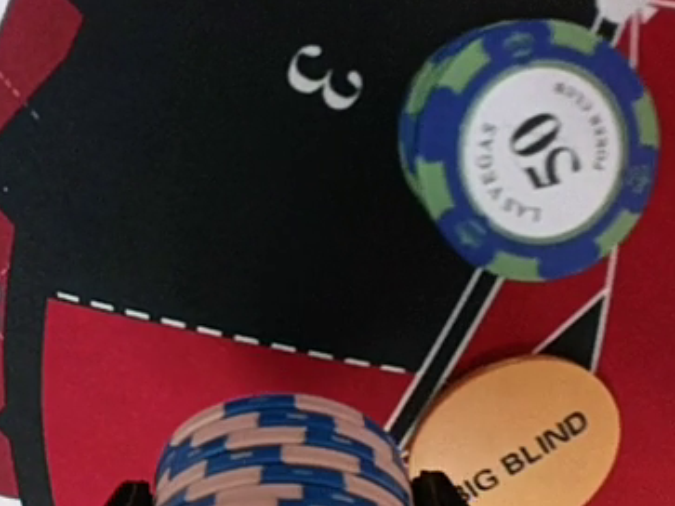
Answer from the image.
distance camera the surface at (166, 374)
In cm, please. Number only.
13.1

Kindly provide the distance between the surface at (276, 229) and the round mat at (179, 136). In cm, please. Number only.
2.6

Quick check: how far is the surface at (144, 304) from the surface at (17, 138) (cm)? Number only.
4.3

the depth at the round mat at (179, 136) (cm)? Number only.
11.8

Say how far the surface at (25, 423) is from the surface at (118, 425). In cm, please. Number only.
2.4

